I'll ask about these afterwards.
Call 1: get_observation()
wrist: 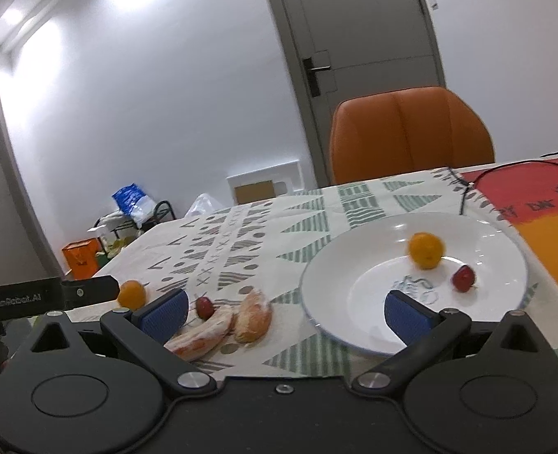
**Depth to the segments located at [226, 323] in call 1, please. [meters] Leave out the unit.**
0.29

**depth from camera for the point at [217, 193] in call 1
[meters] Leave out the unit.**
1.97

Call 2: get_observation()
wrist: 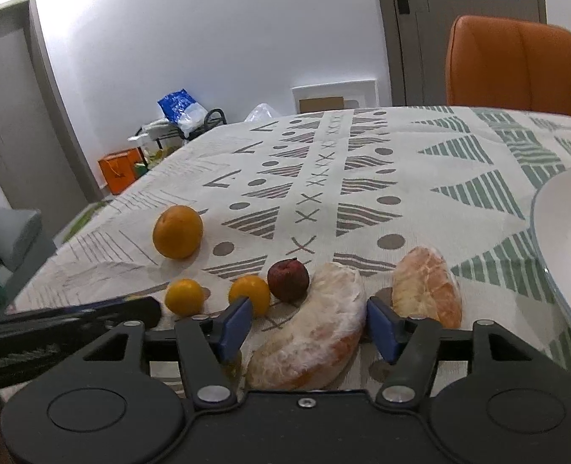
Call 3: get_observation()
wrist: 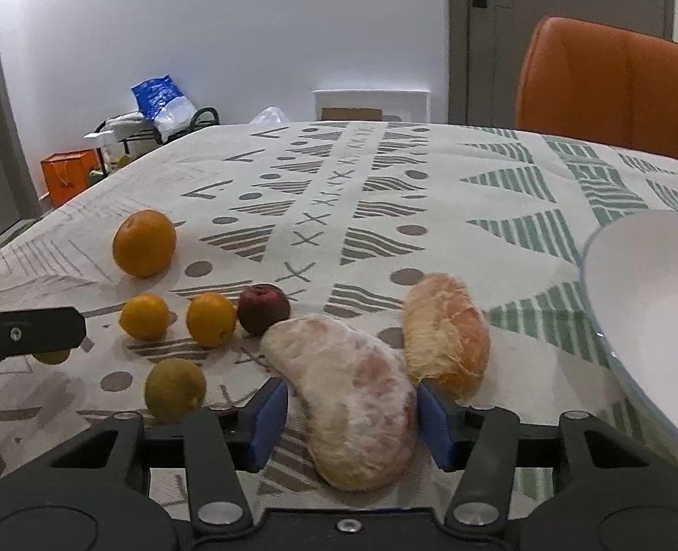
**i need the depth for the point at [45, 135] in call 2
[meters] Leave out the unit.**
1.93

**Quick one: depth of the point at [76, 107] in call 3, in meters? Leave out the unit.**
1.99

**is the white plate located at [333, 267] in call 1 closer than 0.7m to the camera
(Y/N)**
Y

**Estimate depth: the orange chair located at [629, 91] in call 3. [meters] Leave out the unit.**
0.59

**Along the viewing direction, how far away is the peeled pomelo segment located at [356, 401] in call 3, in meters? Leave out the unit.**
0.13

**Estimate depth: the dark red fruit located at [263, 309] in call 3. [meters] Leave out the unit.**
0.20

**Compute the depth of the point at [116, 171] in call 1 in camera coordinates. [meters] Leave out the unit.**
2.02

